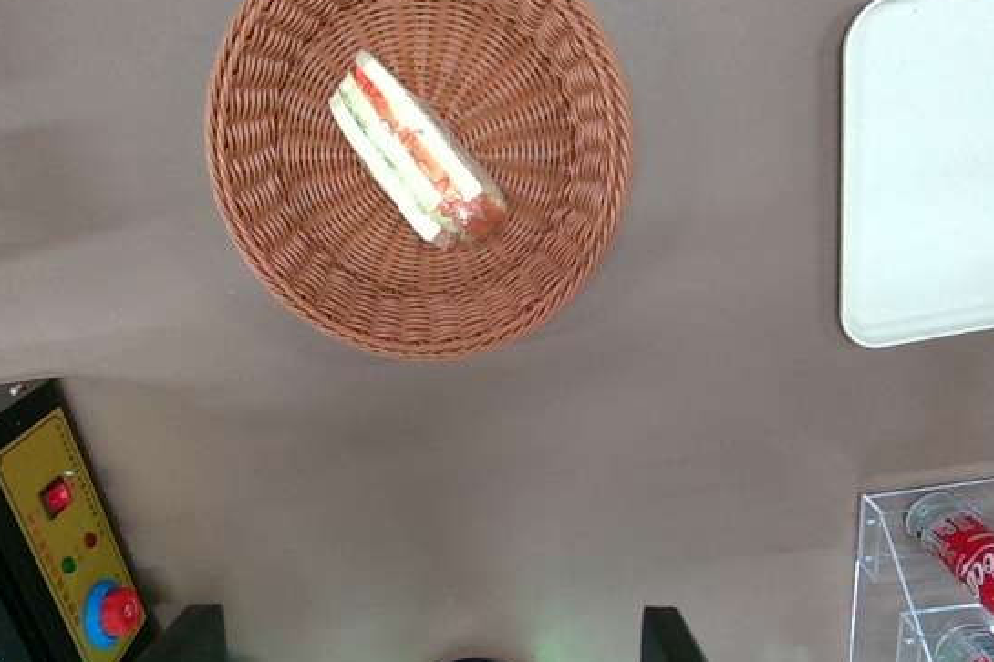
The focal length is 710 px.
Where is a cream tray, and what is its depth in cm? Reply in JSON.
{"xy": [963, 163], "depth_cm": 54.0}
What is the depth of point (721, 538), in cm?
67.8
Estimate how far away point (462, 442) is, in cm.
63.5
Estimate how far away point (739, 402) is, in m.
0.62
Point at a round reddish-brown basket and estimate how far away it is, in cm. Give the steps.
Pixel: (278, 252)
Edges: (207, 151), (630, 151)
Size in the image = 630 - 207 = 423 px
Real size ≈ 29.0 cm
Distance from the camera = focal length · real size / size in the image = 710 · 29.0 / 423 = 48.7 cm
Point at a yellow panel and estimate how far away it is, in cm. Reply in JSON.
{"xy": [61, 537], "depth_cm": 58.1}
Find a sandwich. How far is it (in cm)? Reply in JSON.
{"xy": [418, 148], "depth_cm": 44.2}
